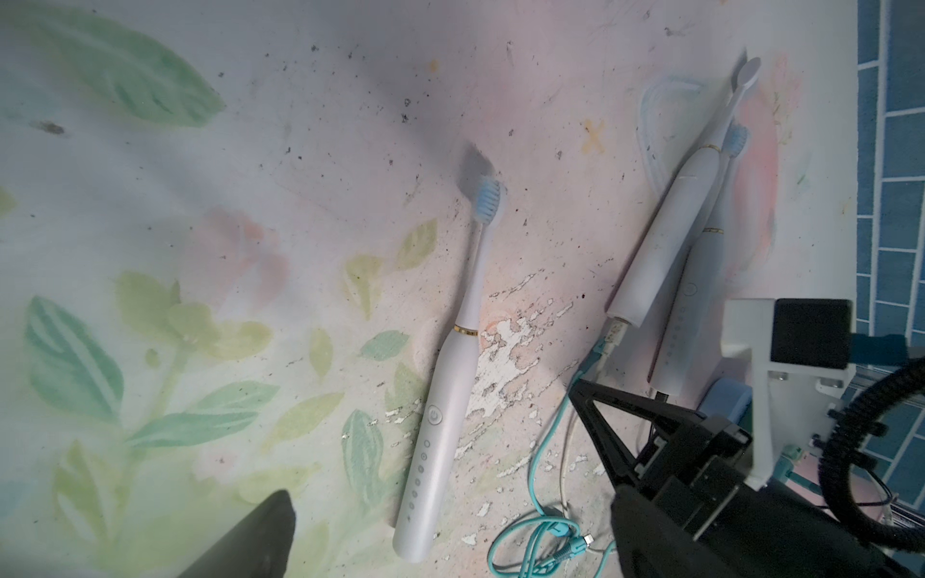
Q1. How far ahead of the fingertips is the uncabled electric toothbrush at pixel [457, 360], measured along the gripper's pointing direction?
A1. 3.4 in

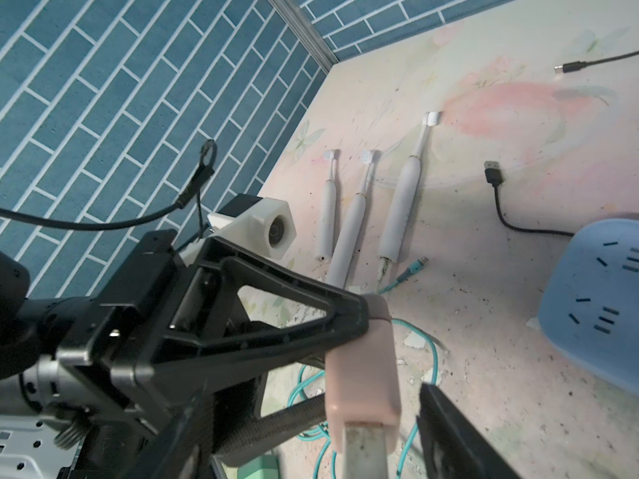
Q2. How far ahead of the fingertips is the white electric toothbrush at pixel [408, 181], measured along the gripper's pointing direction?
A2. 12.1 in

